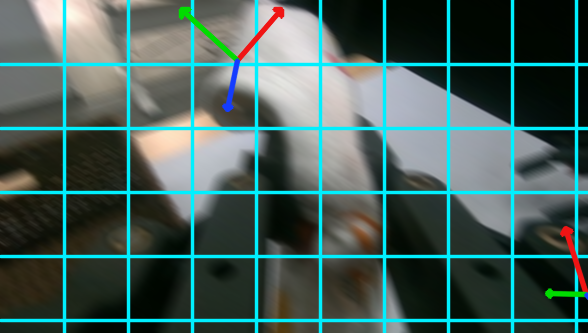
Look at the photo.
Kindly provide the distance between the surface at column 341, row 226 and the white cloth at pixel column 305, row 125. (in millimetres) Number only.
30
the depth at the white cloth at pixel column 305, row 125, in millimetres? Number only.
86
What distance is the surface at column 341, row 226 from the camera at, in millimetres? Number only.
81
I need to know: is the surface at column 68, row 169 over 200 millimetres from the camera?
Yep
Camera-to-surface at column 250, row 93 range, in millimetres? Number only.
92
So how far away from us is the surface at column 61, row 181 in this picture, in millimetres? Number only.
317
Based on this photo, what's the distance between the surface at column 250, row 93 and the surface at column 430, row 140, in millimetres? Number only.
501
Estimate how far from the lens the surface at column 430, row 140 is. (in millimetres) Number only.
525
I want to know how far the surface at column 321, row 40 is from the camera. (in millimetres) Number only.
111
